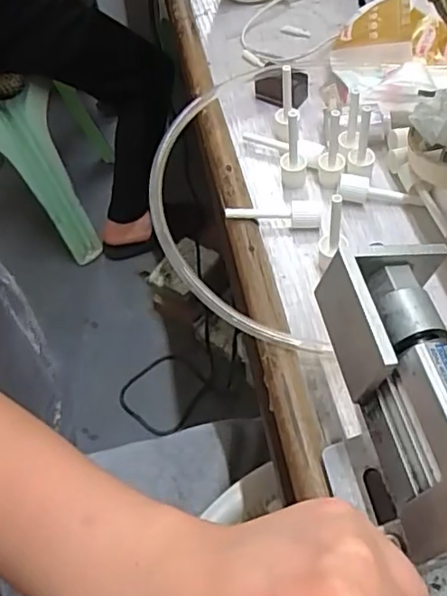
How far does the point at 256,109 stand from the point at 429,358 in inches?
11.92

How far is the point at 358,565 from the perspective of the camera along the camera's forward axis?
0.17 meters

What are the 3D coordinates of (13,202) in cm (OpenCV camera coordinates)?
(-54.8, -26.9, 154.8)

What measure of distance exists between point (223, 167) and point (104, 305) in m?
0.84

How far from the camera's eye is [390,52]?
0.42 metres

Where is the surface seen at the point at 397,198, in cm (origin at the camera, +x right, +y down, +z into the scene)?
(12.2, -7.2, 38.0)

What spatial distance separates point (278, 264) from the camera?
1.214 feet

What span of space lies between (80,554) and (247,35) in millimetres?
452

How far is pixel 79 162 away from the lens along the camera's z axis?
1419 mm

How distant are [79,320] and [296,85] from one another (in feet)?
2.83

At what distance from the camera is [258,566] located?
18.8 cm

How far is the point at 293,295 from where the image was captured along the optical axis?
35.7 cm

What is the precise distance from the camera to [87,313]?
1209mm

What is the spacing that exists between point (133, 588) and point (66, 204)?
103.9cm

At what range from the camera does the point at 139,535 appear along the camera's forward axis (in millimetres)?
216

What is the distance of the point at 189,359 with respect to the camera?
112.5 cm

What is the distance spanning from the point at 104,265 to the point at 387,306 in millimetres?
1081

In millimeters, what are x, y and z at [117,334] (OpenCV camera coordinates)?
(-204, 59, 1186)
